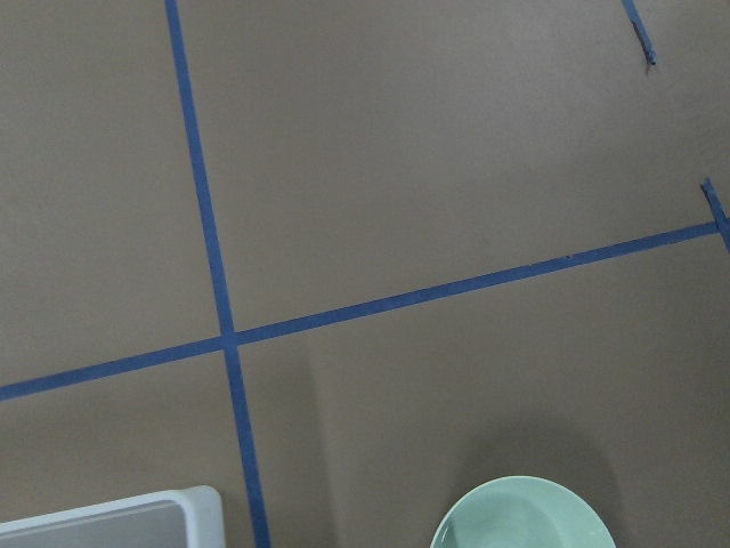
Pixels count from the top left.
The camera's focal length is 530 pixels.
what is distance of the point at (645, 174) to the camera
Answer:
42.9 centimeters from the camera.
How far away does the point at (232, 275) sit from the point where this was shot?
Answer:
Depth: 38.7 centimeters.
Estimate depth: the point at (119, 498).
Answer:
It's 34.3 centimeters away.
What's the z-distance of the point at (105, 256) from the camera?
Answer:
Somewhere near 38.5 centimeters.
